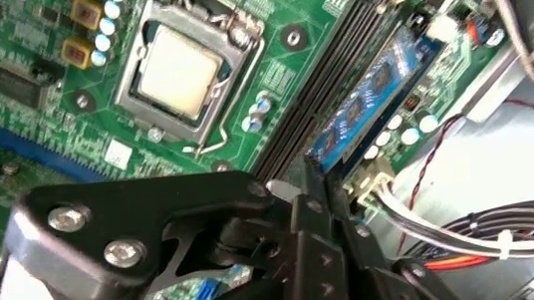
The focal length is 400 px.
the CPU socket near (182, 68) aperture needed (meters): 0.046
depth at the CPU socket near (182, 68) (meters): 0.174
